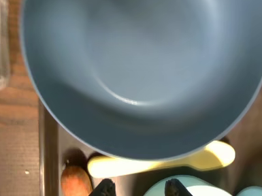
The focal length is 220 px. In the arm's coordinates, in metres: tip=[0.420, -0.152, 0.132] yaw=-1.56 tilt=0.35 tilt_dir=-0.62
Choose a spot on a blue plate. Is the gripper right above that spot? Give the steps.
Blue plate: at (144, 65)
Spot straight below the gripper: (111, 127)
Offset right in the image ≈ 0.035 m
Offset up in the image ≈ 0.057 m
Image right, in the arm's axes = (cos(yaw), sin(yaw)) = (cos(-1.56), sin(-1.56)) = (0.011, -1.000)
Image up, in the arm's axes = (-sin(yaw), cos(yaw)) = (1.000, 0.011)
Move = offset right × image right + offset up × image up = 0.035 × (0.011, -1.000) + 0.057 × (1.000, 0.011) = (0.057, -0.034) m
Goal = tip + move = (0.420, -0.152) + (0.057, -0.034) = (0.477, -0.186) m
Distance to move = √(0.057² + (-0.034)²) = 0.066 m
Lined up (within 0.02 m)? 0.066 ≥ 0.02, so no
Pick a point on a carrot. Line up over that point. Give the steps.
Carrot: at (77, 183)
Spot straight below the gripper: (111, 127)
Offset right in the image ≈ -0.033 m
Offset up in the image ≈ -0.053 m
Image right, in the arm's axes = (cos(yaw), sin(yaw)) = (cos(-1.56), sin(-1.56)) = (0.011, -1.000)
Image up, in the arm's axes = (-sin(yaw), cos(yaw)) = (1.000, 0.011)
Move = offset right × image right + offset up × image up = -0.033 × (0.011, -1.000) + (-0.053) × (1.000, 0.011) = (-0.053, 0.032) m
Goal = tip + move = (0.420, -0.152) + (-0.053, 0.032) = (0.367, -0.120) m
Distance to move = √((-0.053)² + 0.032²) = 0.062 m
Lined up before the move (within 0.02 m)? 0.062 ≥ 0.02, so no
